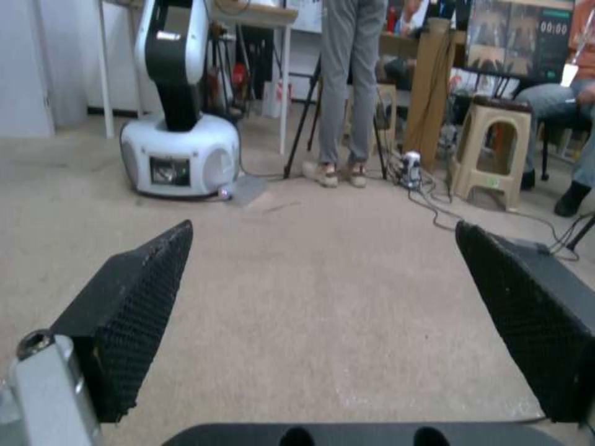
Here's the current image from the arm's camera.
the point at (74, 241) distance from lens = 902 millimeters.
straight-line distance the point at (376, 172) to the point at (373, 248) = 738 millimeters.
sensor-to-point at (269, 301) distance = 861 millimeters.
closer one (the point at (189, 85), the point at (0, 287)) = The point at (0, 287).
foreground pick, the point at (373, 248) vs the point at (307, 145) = The point at (373, 248).
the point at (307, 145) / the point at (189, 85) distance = 957 millimeters.
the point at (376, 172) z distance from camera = 1820 millimeters.
